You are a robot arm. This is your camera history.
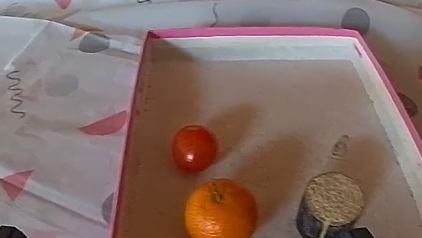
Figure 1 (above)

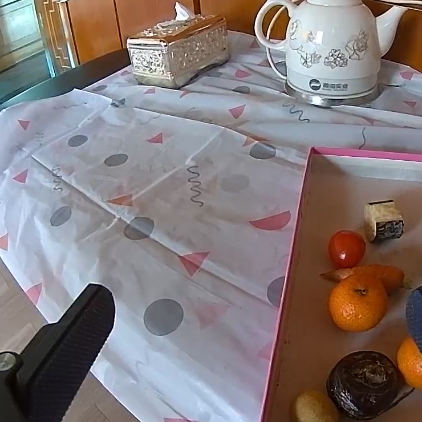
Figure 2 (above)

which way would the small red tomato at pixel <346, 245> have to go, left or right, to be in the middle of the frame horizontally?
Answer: left
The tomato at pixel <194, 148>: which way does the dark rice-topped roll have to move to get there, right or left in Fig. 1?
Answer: left
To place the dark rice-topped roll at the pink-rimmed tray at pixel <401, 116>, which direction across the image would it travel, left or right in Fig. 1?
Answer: right
